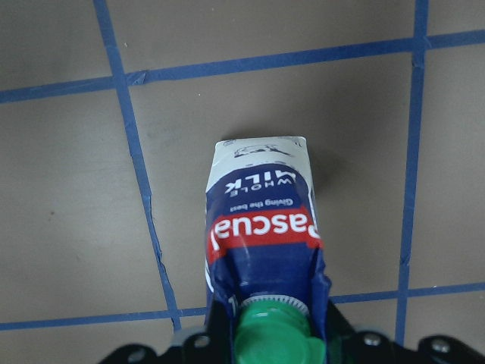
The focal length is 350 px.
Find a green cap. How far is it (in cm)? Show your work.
Position in the image: (273, 330)
Opposite edges: (236, 332), (310, 332)
Apparent size = 310 − 236 = 74 px
Real size ≈ 2.7 cm
Distance from the camera = focal length × real size ÷ apparent size = 350 × 2.7 ÷ 74 = 12.8 cm
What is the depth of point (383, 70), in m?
0.278
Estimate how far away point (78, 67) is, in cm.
28.1
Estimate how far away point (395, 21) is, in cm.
26.5
